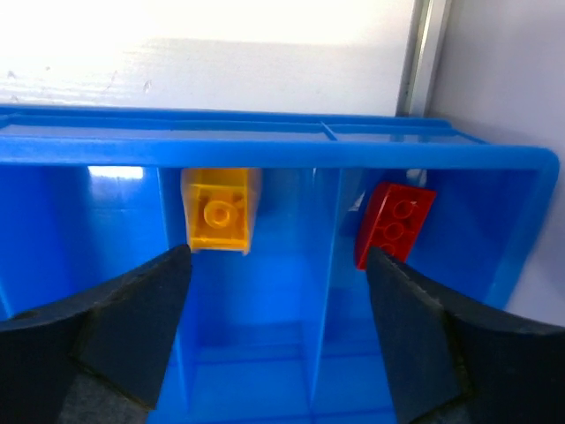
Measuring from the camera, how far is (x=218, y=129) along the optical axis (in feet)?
0.587

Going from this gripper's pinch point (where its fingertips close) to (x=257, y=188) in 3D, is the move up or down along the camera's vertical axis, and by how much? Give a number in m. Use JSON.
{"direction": "up", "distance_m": 0.031}

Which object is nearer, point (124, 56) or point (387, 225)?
point (124, 56)

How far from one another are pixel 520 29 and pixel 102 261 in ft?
0.917

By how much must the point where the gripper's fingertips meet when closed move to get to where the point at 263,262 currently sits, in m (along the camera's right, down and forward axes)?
(-0.013, 0.019, 0.098)

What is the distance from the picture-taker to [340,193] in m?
0.163

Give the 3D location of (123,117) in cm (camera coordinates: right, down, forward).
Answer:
(-8.5, -4.7, 17.6)

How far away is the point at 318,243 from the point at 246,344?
0.124 meters

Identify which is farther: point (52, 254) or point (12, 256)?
point (52, 254)

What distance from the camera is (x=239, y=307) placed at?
262 mm

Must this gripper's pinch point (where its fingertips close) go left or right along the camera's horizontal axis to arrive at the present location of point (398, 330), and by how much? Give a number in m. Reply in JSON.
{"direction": "right", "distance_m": 0.037}

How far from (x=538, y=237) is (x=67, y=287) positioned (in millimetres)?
276

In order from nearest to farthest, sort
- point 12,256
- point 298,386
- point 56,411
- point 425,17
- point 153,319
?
point 56,411
point 153,319
point 12,256
point 425,17
point 298,386

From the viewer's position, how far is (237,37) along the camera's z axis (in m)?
0.186

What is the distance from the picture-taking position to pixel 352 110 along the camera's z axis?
210mm

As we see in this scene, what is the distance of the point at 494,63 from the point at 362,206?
11.0 centimetres

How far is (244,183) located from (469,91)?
0.147 metres

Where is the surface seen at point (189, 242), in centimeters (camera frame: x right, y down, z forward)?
(-5.0, 1.6, 17.4)

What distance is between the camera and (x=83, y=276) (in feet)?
0.772

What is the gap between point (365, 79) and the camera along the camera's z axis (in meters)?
0.203

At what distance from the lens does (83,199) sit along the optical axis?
0.213 meters

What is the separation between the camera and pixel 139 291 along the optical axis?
0.099 m

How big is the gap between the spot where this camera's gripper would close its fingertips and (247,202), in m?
0.041

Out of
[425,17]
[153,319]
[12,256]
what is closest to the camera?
[153,319]

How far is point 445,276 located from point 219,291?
155 millimetres

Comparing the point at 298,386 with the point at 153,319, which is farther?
the point at 298,386

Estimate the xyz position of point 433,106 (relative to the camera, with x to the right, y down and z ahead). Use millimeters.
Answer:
(95, -68, 227)
